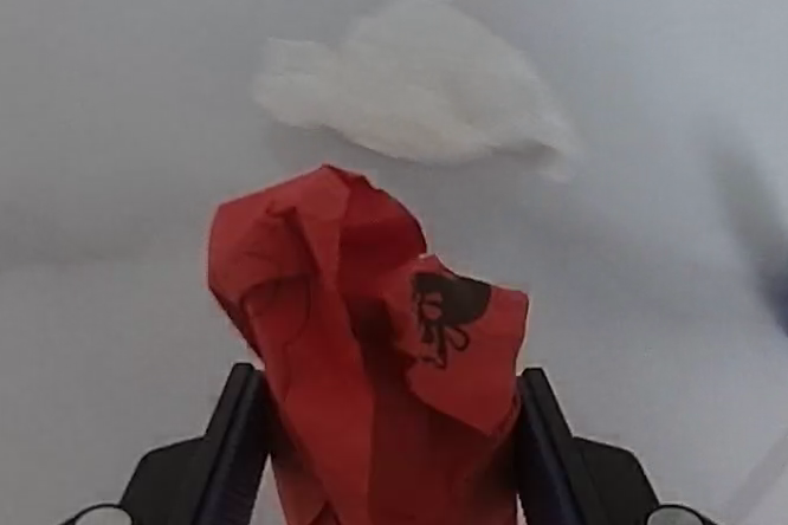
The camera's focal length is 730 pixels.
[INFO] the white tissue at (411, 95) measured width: 11.3 cm
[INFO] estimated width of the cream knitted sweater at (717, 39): Not in view
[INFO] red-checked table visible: No
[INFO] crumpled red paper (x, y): (387, 373)
